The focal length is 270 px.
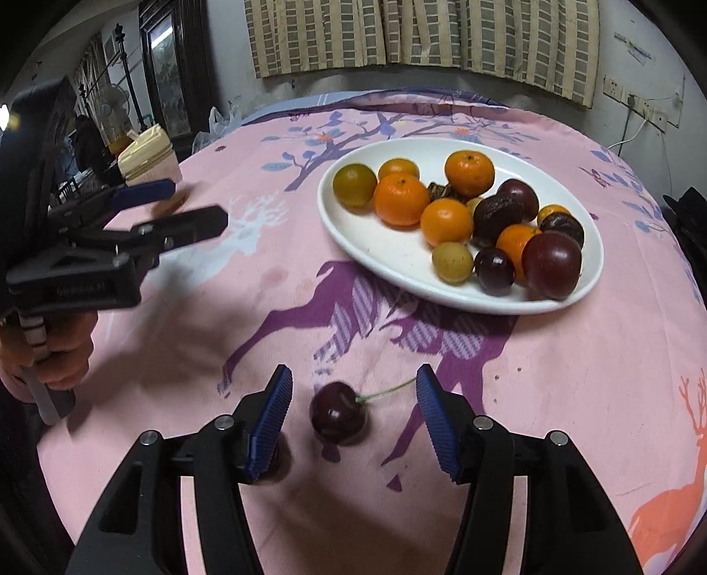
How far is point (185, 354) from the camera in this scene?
6.48 inches

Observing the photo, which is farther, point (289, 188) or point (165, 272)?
point (289, 188)

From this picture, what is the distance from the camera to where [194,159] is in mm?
417

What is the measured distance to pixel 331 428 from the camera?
0.115 m

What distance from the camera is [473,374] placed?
0.142 meters

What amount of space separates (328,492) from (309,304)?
0.118 metres

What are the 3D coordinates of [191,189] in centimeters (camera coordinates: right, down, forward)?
(-24.7, -16.8, 33.2)

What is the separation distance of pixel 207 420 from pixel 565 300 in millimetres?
222

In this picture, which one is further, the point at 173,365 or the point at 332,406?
the point at 173,365

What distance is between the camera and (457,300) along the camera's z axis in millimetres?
132

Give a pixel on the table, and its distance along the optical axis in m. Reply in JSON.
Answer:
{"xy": [575, 376], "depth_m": 0.125}

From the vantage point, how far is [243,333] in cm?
17.2

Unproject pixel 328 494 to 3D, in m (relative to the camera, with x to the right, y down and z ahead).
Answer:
(-0.013, 0.094, 0.109)

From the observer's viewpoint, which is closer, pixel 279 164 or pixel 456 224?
pixel 456 224

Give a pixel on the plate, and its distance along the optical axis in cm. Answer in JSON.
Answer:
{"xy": [353, 248], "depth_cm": 15.9}

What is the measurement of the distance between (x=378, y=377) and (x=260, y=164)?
342 millimetres

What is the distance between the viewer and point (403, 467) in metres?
0.115

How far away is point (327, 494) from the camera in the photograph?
109 mm

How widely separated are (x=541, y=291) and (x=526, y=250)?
25mm
